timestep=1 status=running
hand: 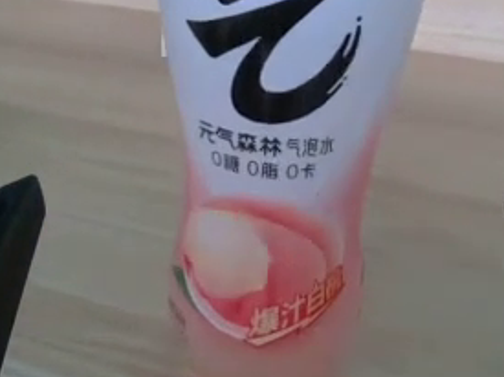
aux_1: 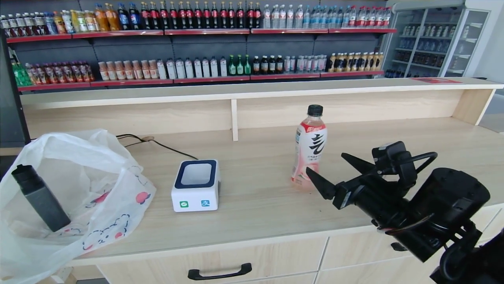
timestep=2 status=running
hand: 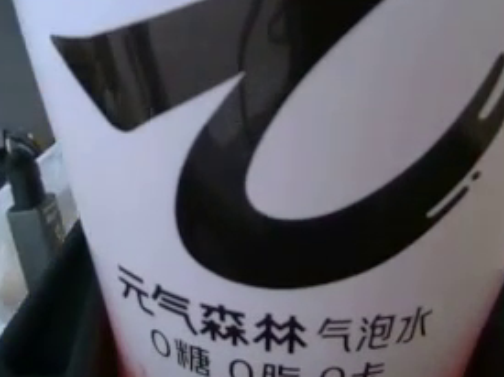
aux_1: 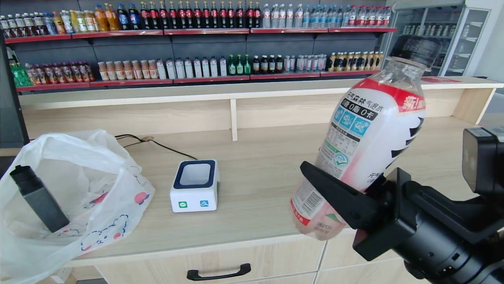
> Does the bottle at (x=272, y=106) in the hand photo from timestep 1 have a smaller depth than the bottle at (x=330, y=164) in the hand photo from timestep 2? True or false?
False
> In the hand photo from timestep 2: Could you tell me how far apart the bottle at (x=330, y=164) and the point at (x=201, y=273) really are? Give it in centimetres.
Roughly 2.0 cm
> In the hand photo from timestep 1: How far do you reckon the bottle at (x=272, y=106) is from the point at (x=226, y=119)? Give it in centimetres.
Roughly 1.2 cm
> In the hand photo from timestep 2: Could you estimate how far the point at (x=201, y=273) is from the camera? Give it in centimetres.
Roughly 6.6 cm
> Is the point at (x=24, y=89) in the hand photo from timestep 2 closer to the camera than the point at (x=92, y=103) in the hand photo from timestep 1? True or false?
False
